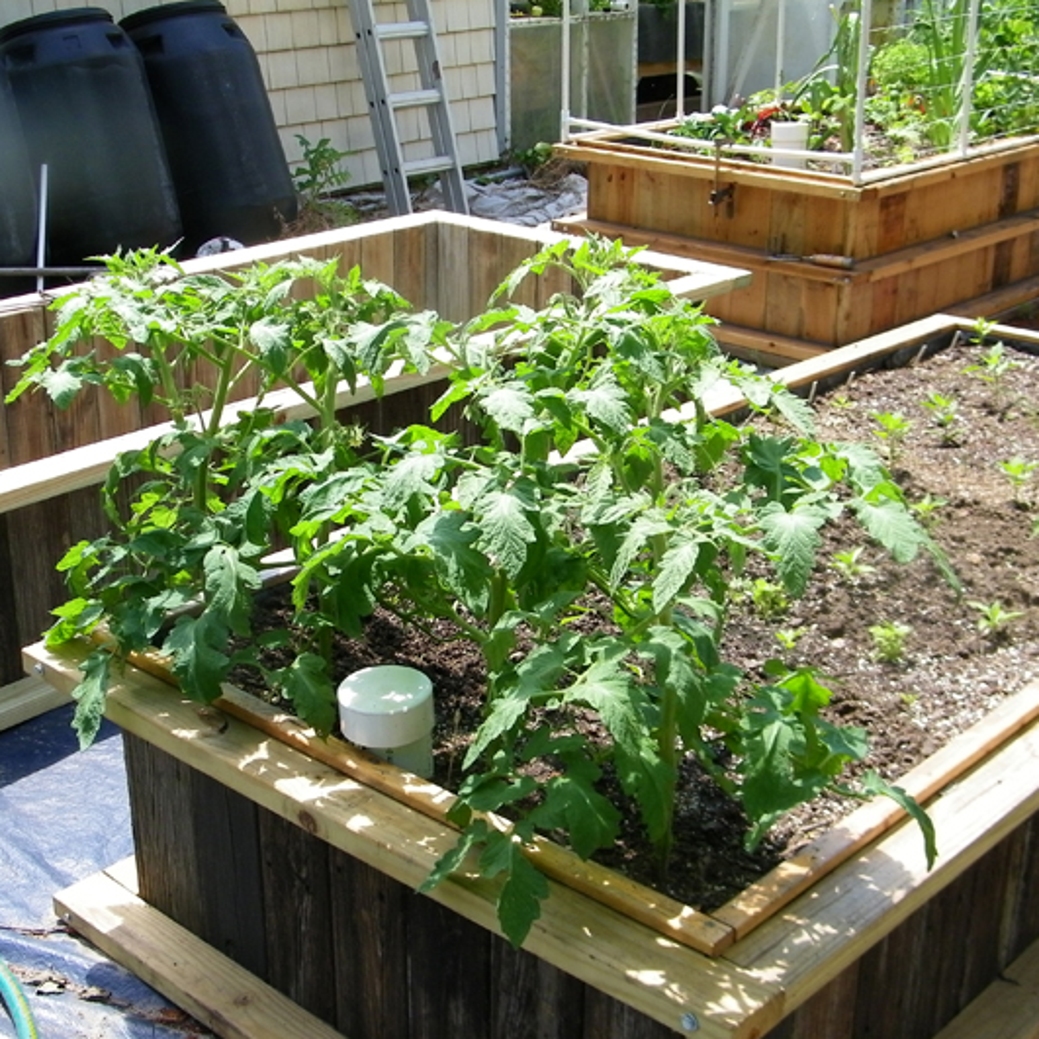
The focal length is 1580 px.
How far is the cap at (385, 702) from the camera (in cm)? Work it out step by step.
Endpoints: (338, 707), (434, 707)
Actual span ≈ 11.9 cm
Span in the image = 434 - 338 = 96 px
Distance = focal length × actual span / span in the image = 1580 × 11.9 / 96 = 195.9 cm
